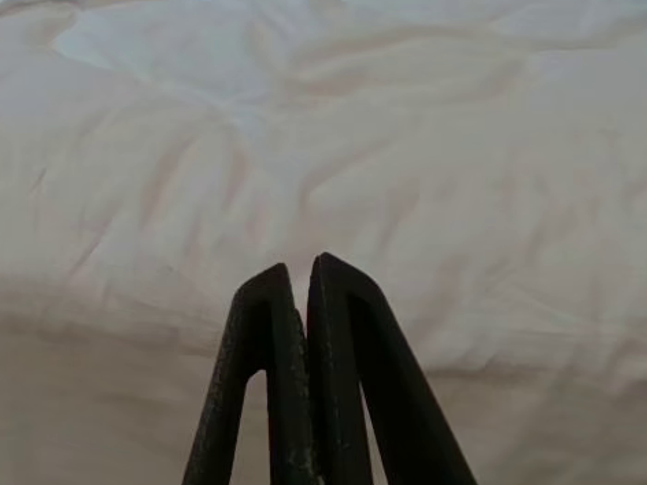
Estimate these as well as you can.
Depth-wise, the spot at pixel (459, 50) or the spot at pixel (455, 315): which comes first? the spot at pixel (455, 315)
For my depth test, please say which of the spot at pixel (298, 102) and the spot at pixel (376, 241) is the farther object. the spot at pixel (298, 102)
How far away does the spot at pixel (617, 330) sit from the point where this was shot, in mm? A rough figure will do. 428 mm
